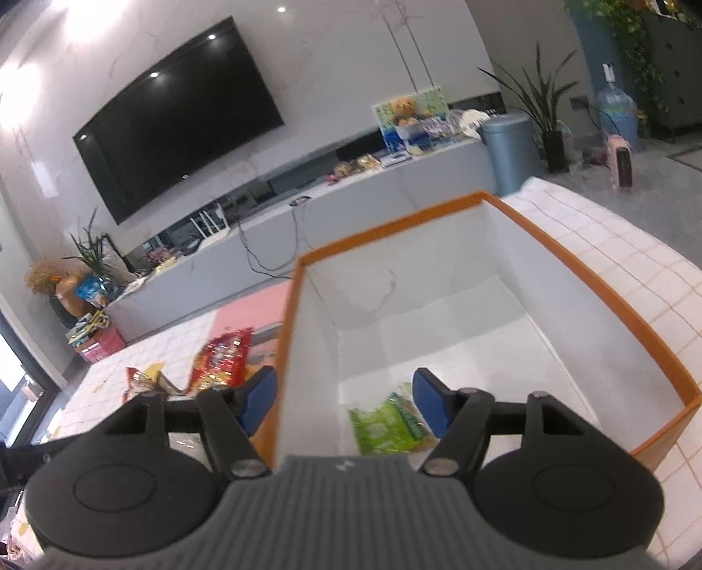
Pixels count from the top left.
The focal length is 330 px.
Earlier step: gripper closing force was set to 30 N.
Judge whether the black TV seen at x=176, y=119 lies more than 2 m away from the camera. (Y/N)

N

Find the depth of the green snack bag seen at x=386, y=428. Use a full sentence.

Along the camera's viewing axis, the green snack bag seen at x=386, y=428 is 0.23 m out.

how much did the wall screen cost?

can't tell from a photo

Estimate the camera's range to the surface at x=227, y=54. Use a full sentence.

The camera sees the surface at x=227, y=54 at a depth of 1.20 m.

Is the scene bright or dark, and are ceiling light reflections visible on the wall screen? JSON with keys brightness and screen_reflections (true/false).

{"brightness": "bright", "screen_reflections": true}

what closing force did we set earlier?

30 N

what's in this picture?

A gripper's view of a living room, with a white orange-rimmed bin holding a green packet in front, more packets beside it, and a wall-mounted TV above a long low bench behind.

